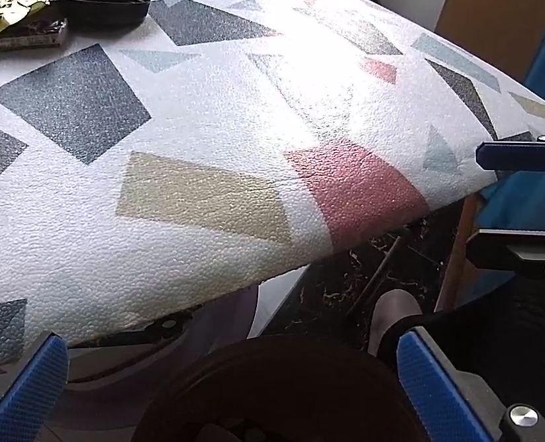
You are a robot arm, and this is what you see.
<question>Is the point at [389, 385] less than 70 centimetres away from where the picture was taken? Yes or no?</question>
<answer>Yes.</answer>
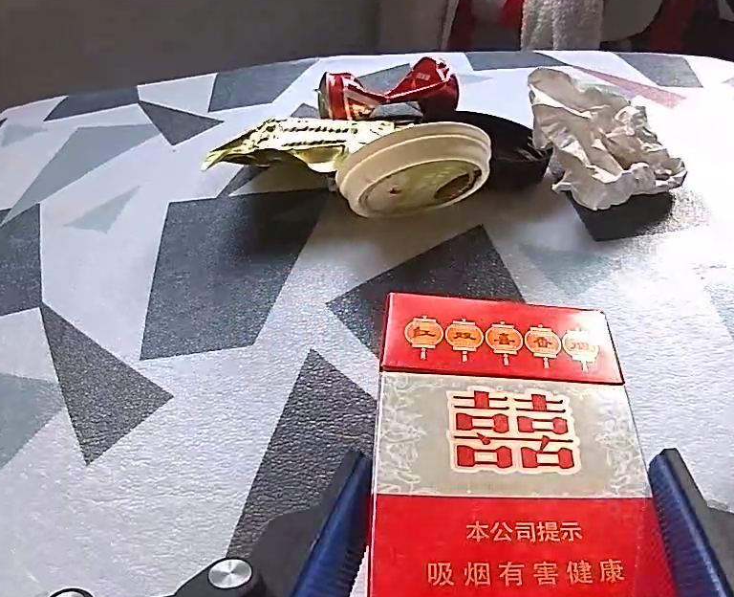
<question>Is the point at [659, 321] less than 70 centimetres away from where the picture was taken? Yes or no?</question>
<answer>Yes.</answer>
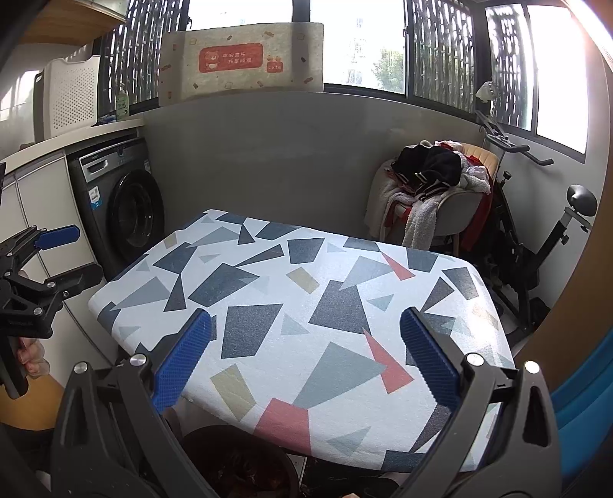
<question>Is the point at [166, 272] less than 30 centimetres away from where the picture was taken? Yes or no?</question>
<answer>No.</answer>
